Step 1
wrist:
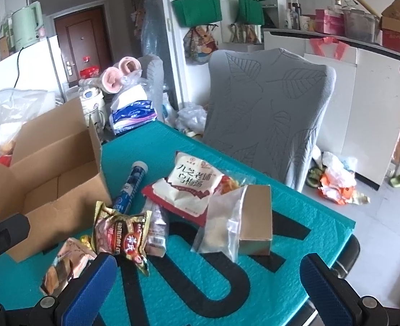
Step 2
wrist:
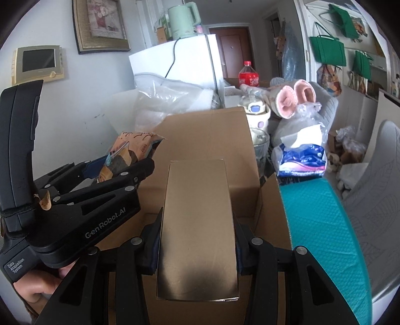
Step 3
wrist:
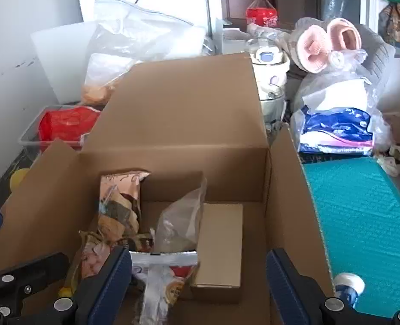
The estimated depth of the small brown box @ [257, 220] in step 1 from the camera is 26.4 cm.
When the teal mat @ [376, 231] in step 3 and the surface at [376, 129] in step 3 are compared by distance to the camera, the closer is the teal mat @ [376, 231] in step 3.
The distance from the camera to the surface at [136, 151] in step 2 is 15.0 cm.
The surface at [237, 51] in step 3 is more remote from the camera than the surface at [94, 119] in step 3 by 12.7 cm.
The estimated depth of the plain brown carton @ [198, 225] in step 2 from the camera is 9.0 cm.
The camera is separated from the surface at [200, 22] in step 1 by 178.5 cm.
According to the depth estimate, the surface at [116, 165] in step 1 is 48.8 cm from the camera.
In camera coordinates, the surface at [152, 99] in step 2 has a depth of 35.9 cm.
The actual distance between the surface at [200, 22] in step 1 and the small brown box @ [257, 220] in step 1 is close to 206.3 cm.
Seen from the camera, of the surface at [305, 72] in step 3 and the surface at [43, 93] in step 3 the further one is the surface at [43, 93] in step 3.
